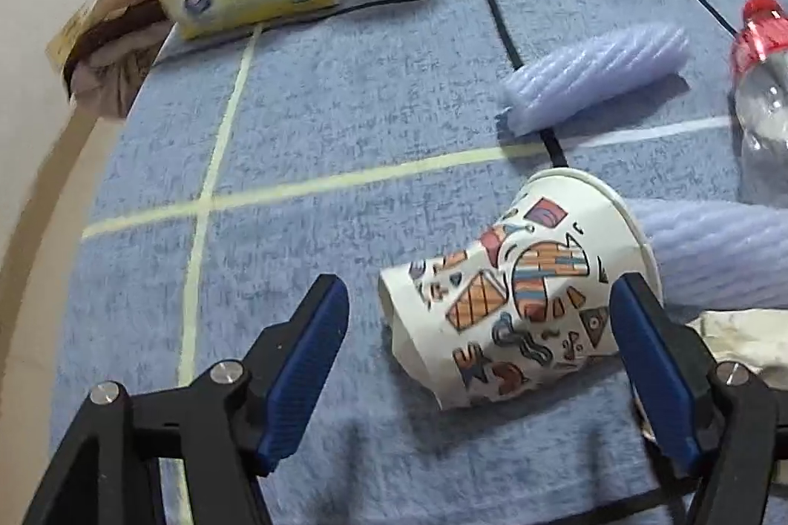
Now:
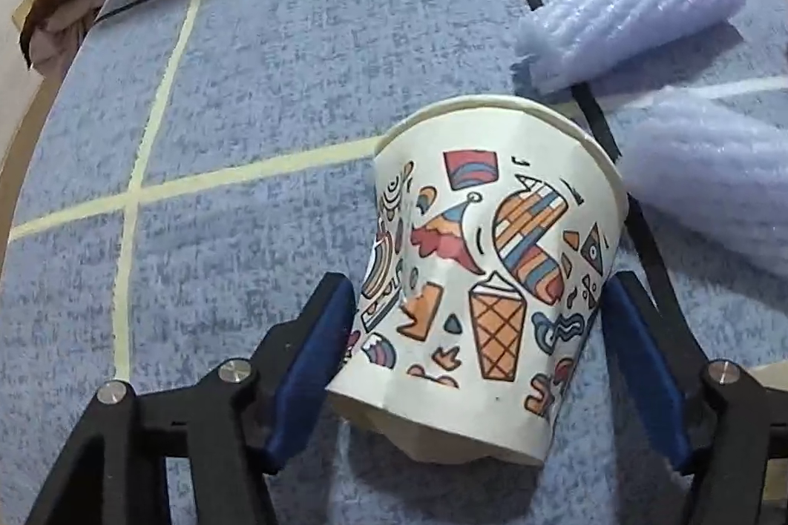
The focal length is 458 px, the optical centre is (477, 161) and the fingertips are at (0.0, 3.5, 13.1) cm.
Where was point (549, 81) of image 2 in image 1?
[518, 127]
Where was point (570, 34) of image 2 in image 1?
[534, 92]
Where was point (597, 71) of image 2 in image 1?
[556, 119]
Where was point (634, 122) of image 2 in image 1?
[585, 158]
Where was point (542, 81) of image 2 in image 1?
[514, 127]
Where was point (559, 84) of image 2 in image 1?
[526, 129]
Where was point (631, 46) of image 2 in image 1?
[582, 99]
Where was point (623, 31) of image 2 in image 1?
[575, 88]
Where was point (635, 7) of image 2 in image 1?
[586, 70]
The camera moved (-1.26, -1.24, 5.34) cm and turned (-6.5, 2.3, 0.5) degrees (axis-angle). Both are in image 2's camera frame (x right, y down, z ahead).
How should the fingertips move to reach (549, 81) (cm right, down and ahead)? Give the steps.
Match in image 1: (518, 127)
Lens distortion: small
Corrected for the turn = (518, 127) rotated by (6.5, -2.3, -0.5) degrees = (499, 74)
Parallax in x = 499 − 549 = -50 px
Pixels from centre = 499 − 477 = 22 px
Depth = (focal length × move right − pixels from centre × move ahead) / parallax = (458 × (-1.26) − 22 × 5.34) / (-50) = (-577.08 − 117.48) / (-50) = -694.56 / (-50) = 13.9 cm
Right of the camera = (x − centre x) × depth / focal length = (549 − 477) × 13.9 / 458 = 2.2 cm
Down from the camera = (y − centre y) × depth / focal length = (81 − 161) × 13.9 / 458 = -2.4 cm
From the fingertips = (right, down, depth) − fingertips = (2.2, -2.4, 13.9) − (0.0, 3.5, 13.1) = (2.2, -5.9, 0.8) cm
Between the fingers? no
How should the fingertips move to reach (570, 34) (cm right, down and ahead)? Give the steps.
Match in image 1: (534, 92)
Lens distortion: small
Corrected for the turn = (534, 92) rotated by (6.5, -2.3, -0.5) degrees = (516, 38)
Parallax in x = 516 − 570 = -54 px
Pixels from centre = 516 − 477 = 39 px
Depth = (focal length × move right − pixels from centre × move ahead) / parallax = (458 × (-1.26) − 39 × 5.34) / (-54) = (-577.08 − 208.26) / (-54) = -785.34 / (-54) = 14.5 cm
Right of the camera ≈ 3.1 cm
Down from the camera ≈ -4.2 cm
From the fingertips = (right, down, depth) − fingertips = (3.1, -4.2, 14.5) − (0.0, 3.5, 13.1) = (3.1, -7.7, 1.4) cm
Between the fingers? no
